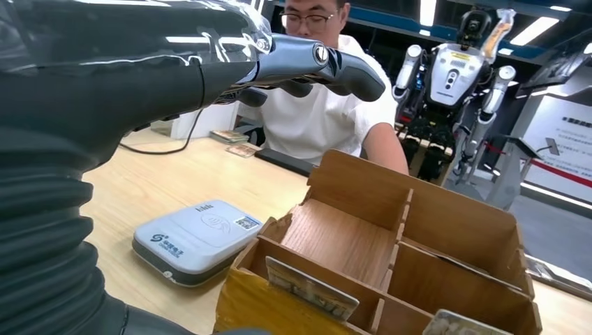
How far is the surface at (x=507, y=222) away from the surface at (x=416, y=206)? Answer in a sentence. I get 79 millimeters.
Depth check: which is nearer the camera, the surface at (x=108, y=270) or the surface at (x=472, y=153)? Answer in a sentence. The surface at (x=108, y=270) is closer to the camera.
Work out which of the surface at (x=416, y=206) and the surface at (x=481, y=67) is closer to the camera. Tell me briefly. Going with the surface at (x=416, y=206).
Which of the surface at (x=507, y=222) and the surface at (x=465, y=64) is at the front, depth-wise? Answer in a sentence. The surface at (x=507, y=222) sits closer.
